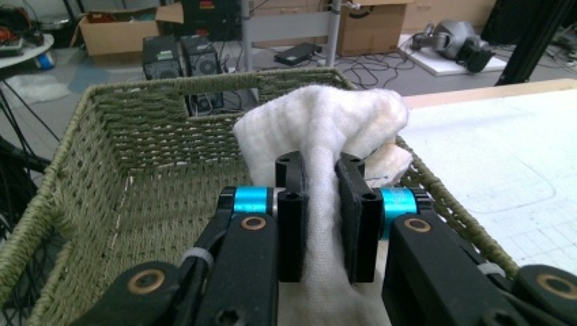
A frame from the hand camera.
At what distance from the camera does point column 459, row 55 appear?
Approx. 227 cm.

How far is point column 55, row 55 from where the picture was taken?
Approx. 226 cm.

I'd like to know the distance between point column 459, row 55 and point column 89, row 192.
Approx. 266 cm.

What's the range from the camera to point column 66, row 90?
Approx. 185 cm.

Which is further into the scene, point column 200, row 72 or point column 89, row 192?
Point column 200, row 72.

From the camera, how far is point column 384, row 14?
Approx. 227 cm.

What's the range from the camera to point column 61, row 272?
Approx. 19 cm.

I want to know how far point column 61, row 272 is from point column 384, row 14.
Approx. 257 cm.

